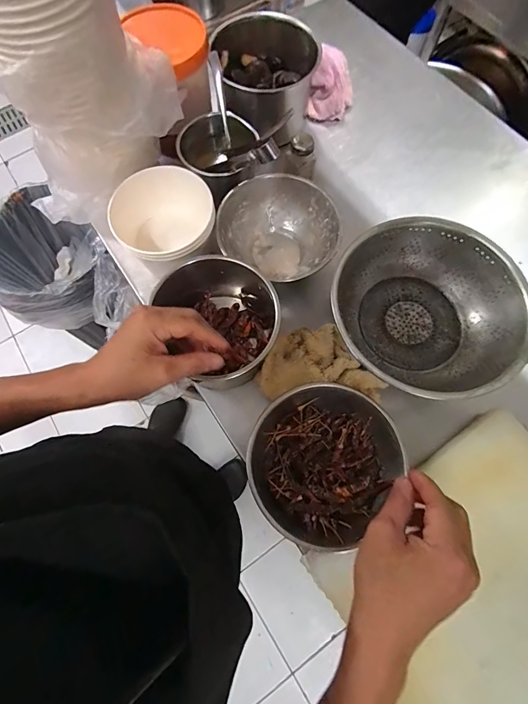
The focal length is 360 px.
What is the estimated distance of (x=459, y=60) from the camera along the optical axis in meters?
0.907

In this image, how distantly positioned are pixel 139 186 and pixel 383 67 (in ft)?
1.875

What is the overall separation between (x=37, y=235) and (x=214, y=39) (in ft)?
2.662

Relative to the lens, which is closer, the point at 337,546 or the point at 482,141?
the point at 337,546

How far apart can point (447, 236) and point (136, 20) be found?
0.534 meters

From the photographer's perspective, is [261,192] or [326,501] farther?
[261,192]

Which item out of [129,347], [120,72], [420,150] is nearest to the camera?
[129,347]

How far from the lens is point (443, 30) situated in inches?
59.97

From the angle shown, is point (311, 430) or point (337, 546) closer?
point (337, 546)

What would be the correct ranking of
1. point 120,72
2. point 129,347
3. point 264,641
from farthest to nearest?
point 264,641, point 120,72, point 129,347

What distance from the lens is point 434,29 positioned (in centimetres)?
152.8

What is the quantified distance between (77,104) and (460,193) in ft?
1.911

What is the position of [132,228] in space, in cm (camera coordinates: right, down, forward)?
(-20.0, -18.9, 52.7)

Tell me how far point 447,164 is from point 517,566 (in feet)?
1.947

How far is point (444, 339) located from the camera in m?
0.490

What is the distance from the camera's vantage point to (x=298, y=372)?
1.477 ft

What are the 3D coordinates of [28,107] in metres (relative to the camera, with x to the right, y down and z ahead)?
(-0.259, -0.269, 0.369)

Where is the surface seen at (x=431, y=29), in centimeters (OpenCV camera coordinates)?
(73.9, -142.2, 152.8)

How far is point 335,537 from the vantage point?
392 mm

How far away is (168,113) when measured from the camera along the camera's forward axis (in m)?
0.432

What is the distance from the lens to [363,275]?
490 mm

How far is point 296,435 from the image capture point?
44.7cm

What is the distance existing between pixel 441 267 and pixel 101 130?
468mm
